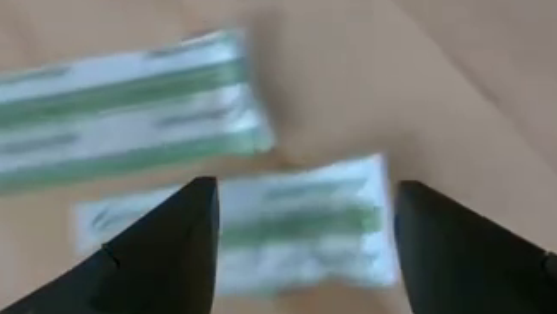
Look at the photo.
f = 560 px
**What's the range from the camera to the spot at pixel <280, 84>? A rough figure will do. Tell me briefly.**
Looks like 0.16 metres.

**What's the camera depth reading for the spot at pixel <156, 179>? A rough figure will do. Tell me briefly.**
0.16 metres from the camera.

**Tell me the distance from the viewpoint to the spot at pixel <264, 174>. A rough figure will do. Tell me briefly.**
Close to 0.16 metres.

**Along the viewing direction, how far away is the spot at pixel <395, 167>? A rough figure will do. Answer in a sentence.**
I'd say 0.16 metres.

